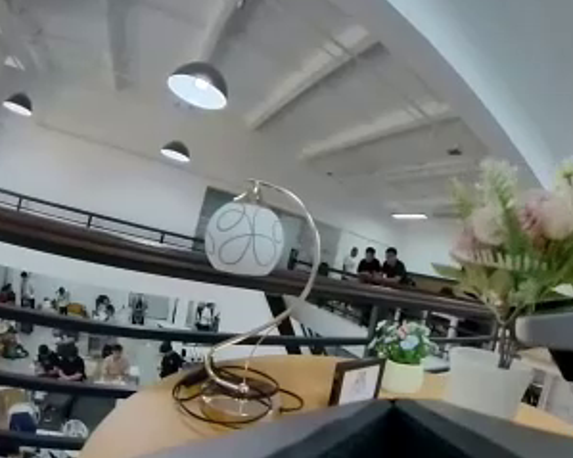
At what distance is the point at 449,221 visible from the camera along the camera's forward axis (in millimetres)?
5658

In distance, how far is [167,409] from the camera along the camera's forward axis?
1.392 feet

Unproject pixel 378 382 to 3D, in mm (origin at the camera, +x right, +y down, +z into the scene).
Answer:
(181, 331, 546)

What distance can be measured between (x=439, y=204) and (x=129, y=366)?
6.752m

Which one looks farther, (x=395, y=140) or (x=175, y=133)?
(x=175, y=133)

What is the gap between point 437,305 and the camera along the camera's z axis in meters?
1.228

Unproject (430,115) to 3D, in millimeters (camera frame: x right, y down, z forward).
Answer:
(1862, -1621, 3530)

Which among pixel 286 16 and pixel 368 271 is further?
pixel 368 271

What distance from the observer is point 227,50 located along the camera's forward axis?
3856 mm

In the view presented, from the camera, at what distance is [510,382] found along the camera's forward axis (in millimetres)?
149

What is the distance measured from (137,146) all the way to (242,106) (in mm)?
1940

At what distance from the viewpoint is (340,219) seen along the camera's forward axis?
22.124 feet

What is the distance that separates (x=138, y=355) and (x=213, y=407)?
208.00 inches

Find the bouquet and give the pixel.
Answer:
(531,232)

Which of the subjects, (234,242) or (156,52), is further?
(156,52)

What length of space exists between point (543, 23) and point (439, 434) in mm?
3152

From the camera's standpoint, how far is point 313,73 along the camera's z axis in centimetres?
374.3

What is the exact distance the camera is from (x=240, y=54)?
3884 millimetres
